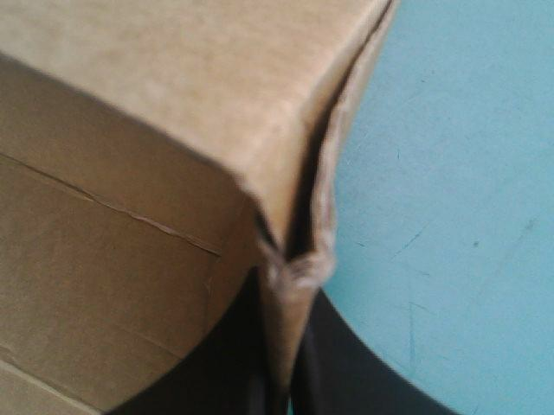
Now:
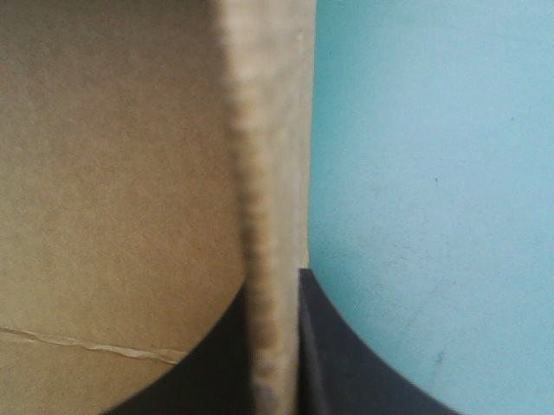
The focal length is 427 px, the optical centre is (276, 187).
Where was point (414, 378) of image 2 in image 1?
[492, 228]
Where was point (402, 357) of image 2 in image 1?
[485, 204]
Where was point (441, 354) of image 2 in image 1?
[532, 209]
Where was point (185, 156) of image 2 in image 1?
out of view
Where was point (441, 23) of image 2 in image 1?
out of view
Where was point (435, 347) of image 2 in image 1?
[527, 201]
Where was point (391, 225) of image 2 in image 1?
[517, 48]
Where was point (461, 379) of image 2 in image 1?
[545, 239]
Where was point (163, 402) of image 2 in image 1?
on the gripper
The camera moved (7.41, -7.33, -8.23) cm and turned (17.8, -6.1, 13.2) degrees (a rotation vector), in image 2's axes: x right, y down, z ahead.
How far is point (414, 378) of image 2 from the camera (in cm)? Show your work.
In image 1: (492, 228)
Lens distortion: small
Corrected for the turn = (492, 228) rotated by (-17.8, 6.1, -13.2) degrees = (590, 312)
Parallax in x = 590 - 414 = 176 px
Pixels from centre = 590 - 276 = 314 px
Depth = (focal length · move right - pixels from centre · move ahead) / parallax = (427 · 7.41 - 314 · (-8.23)) / 176 = (3164.07 - (-2584.22)) / 176 = 5748.29 / 176 = 32.7 cm
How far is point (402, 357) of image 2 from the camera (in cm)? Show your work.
In image 1: (485, 204)
Lens distortion: small
Corrected for the turn = (485, 204) rotated by (-17.8, 6.1, -13.2) degrees = (570, 286)
Parallax in x = 570 - 402 = 168 px
Pixels from centre = 570 - 276 = 294 px
Depth = (focal length · move right - pixels from centre · move ahead) / parallax = (427 · 7.41 - 294 · (-8.23)) / 168 = (3164.07 - (-2419.62)) / 168 = 5583.69 / 168 = 33.2 cm
